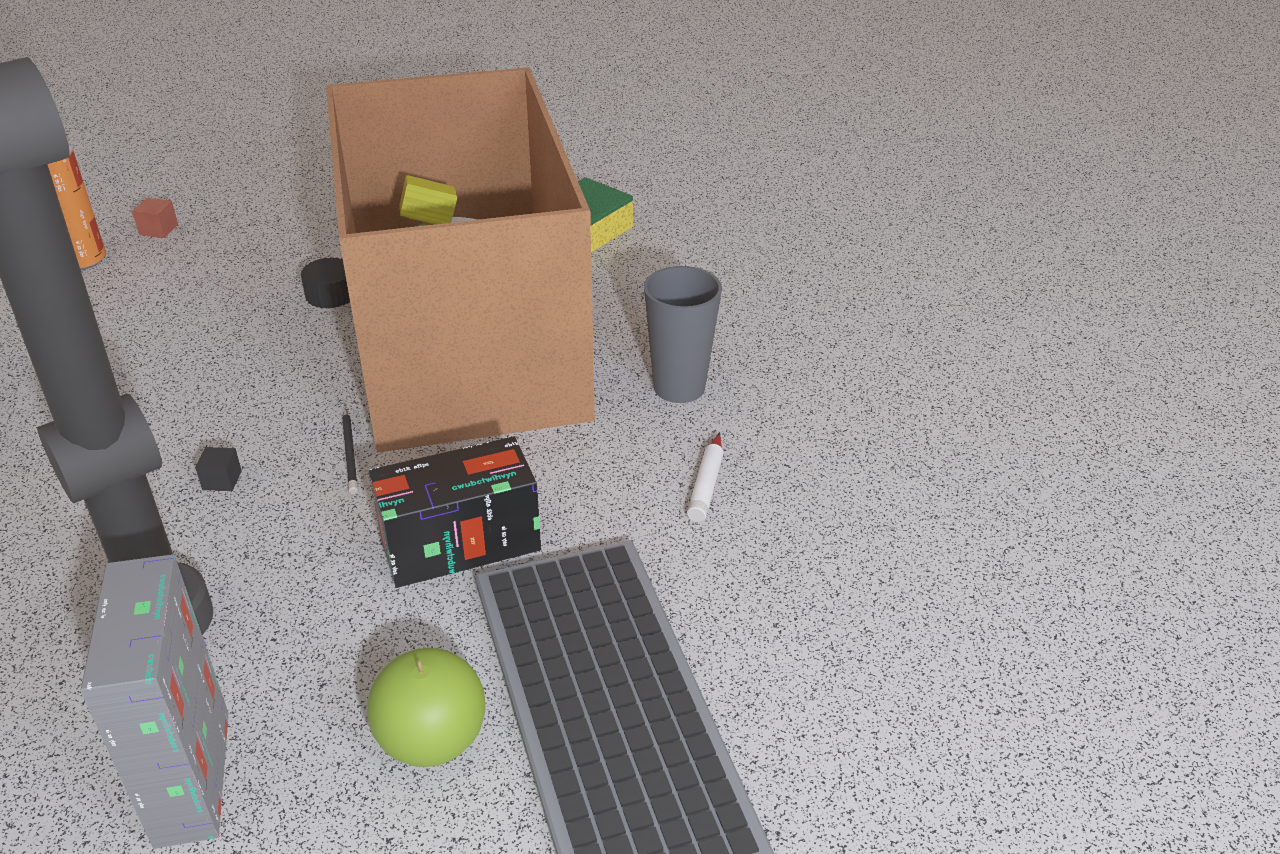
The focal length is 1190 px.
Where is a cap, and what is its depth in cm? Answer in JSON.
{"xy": [325, 283], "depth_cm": 122.7}
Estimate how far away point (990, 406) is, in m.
1.123
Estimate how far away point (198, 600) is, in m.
0.883
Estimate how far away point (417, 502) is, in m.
0.904
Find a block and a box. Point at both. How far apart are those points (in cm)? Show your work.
Block: pixel (427, 201), depth ~ 112.7 cm
Box: pixel (456, 510), depth ~ 91.0 cm
Difference across the image ~ 28.5 cm
Depth difference = 112.7 - 91.0 = 21.7 cm
Distance = sqrt(difference across the image**2 + depth difference**2) = sqrt(28.5**2 + 21.7**2) = 35.8 cm
